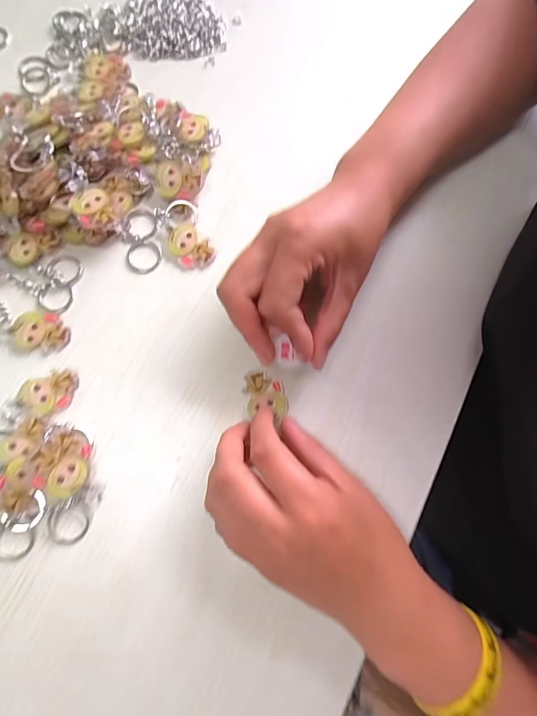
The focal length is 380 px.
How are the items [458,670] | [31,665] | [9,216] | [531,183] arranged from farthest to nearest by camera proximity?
1. [531,183]
2. [9,216]
3. [31,665]
4. [458,670]

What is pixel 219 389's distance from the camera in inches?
10.44

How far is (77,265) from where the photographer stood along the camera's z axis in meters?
0.283

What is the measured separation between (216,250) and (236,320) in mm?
83

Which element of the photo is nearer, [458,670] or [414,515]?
[458,670]

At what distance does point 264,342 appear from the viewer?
0.233 meters

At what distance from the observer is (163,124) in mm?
303

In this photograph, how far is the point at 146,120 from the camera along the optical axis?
299 mm

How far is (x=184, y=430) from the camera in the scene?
0.849 ft

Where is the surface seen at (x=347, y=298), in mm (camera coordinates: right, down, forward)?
(49, -37, 234)

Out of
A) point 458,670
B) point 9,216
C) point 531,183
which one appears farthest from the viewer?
point 531,183

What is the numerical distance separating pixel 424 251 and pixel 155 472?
24.9 centimetres

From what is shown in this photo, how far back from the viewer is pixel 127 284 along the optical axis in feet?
0.923

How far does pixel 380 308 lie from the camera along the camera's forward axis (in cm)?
26.4

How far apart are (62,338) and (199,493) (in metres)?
0.146

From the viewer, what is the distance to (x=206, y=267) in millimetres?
282

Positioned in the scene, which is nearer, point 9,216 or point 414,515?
point 414,515

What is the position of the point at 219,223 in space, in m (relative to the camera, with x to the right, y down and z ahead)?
(-0.037, -0.102, 0.286)

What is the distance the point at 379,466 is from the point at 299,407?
67 mm

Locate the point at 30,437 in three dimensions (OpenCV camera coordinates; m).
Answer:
(-0.157, 0.053, 0.249)

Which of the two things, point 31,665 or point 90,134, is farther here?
point 90,134

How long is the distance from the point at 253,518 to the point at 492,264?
9.79 inches

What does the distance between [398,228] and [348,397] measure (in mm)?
131
